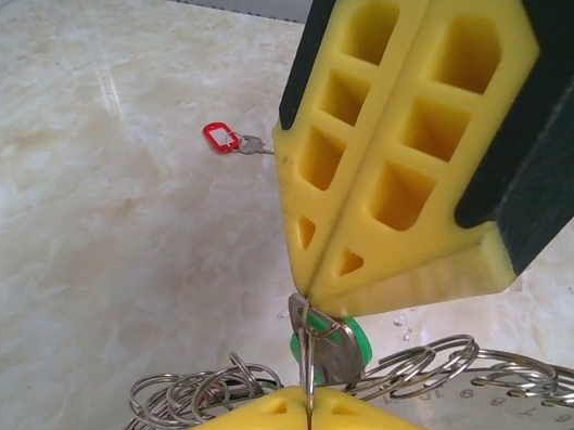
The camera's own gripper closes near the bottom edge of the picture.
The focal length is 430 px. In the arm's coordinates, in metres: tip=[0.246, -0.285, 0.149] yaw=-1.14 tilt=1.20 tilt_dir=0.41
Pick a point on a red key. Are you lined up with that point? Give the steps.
Red key: at (222, 134)
Spot straight below the gripper: below the image
Error right in the image ≈ -0.072 m
Error up in the image ≈ 0.304 m
Image right, in the arm's axes = (cos(yaw), sin(yaw)) = (cos(-1.14), sin(-1.14)) = (0.418, -0.909)
Image up, in the arm's axes = (-sin(yaw), cos(yaw)) = (0.909, 0.418)
Move = error right · image right + error up · image up = -0.072 · (0.418, -0.909) + 0.304 · (0.909, 0.418) = (0.246, 0.193) m
Target = tip + move = (0.246, -0.285) + (0.246, 0.193) = (0.492, -0.092) m
Distance to move = √(0.246² + 0.193²) = 0.313 m
Lined up (within 0.02 m)? 0.313 ≥ 0.02, so no
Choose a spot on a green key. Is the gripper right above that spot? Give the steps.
Green key: at (349, 336)
Spot straight below the gripper: below the image
Error right in the image ≈ 0.008 m
Error up in the image ≈ 0.016 m
Image right, in the arm's axes = (cos(yaw), sin(yaw)) = (cos(-1.14), sin(-1.14)) = (0.418, -0.909)
Image up, in the arm's axes = (-sin(yaw), cos(yaw)) = (0.909, 0.418)
Move = error right · image right + error up · image up = 0.008 · (0.418, -0.909) + 0.016 · (0.909, 0.418) = (0.018, -0.001) m
Target = tip + move = (0.246, -0.285) + (0.018, -0.001) = (0.264, -0.286) m
Distance to move = √(0.018² + (-0.001)²) = 0.018 m
Lined up (within 0.02 m)? 0.018 < 0.02, so yes
